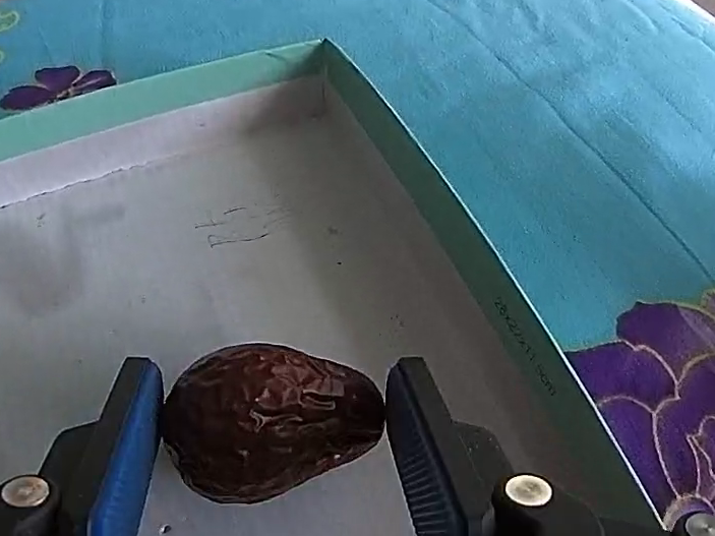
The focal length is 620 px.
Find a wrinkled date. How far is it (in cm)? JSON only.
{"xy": [251, 421], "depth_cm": 11.1}
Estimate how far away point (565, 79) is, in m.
0.221
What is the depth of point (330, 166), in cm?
19.8
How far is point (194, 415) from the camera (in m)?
0.114
